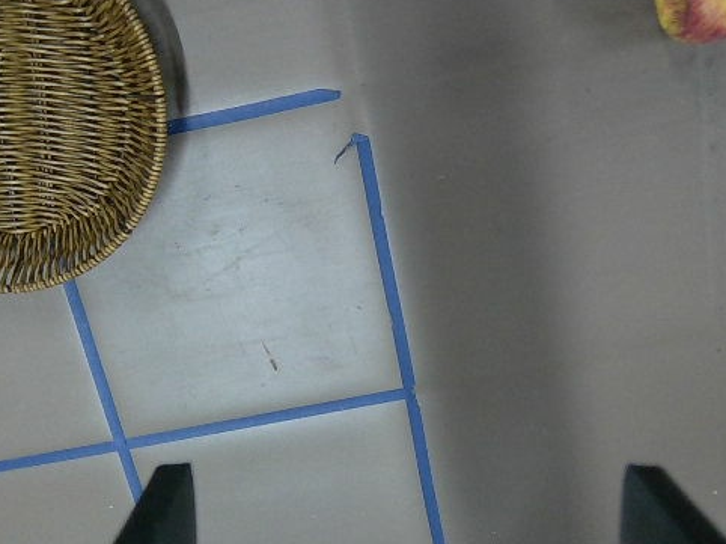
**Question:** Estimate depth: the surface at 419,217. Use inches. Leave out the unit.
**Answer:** 20.2

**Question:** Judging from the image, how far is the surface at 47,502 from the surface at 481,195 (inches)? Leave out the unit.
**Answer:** 17.0

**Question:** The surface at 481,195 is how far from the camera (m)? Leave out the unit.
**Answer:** 0.508

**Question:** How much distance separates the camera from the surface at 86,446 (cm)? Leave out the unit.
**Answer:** 56.5

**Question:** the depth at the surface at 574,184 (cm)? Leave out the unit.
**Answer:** 50.7

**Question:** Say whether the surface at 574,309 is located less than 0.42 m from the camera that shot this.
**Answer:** no

